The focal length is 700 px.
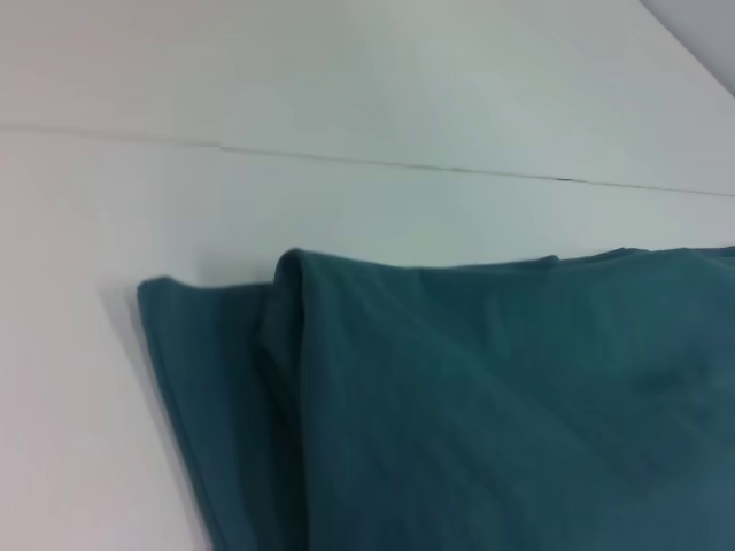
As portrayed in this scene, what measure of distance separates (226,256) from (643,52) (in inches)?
28.35

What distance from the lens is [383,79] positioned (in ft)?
1.719

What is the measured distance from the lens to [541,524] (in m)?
0.268

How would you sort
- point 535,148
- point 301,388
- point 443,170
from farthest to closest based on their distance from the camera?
1. point 535,148
2. point 443,170
3. point 301,388

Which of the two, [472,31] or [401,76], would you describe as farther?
[472,31]

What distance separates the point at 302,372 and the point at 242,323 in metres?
0.042

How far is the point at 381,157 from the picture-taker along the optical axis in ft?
1.484

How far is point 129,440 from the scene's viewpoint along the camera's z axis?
0.839 ft

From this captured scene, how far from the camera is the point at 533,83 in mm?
648

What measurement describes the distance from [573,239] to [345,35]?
234 millimetres

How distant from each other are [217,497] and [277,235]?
152 millimetres

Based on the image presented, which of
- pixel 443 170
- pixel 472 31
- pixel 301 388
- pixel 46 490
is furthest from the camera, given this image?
pixel 472 31

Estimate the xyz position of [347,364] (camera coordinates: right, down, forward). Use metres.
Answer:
(-0.005, 0.034, 0.278)

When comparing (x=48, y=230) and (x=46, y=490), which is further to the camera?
(x=48, y=230)

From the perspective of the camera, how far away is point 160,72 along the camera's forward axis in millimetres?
410

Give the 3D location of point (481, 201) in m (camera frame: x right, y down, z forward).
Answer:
(0.082, -0.053, 0.470)

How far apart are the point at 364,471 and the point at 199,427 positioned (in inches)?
2.48

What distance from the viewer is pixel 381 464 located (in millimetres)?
254

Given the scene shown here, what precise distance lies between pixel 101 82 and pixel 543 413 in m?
0.288

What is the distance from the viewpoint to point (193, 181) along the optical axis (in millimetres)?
361

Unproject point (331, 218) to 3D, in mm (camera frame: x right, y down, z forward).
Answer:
(-16, -35, 389)

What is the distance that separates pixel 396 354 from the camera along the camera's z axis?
0.297 meters

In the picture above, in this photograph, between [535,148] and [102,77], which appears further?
[535,148]
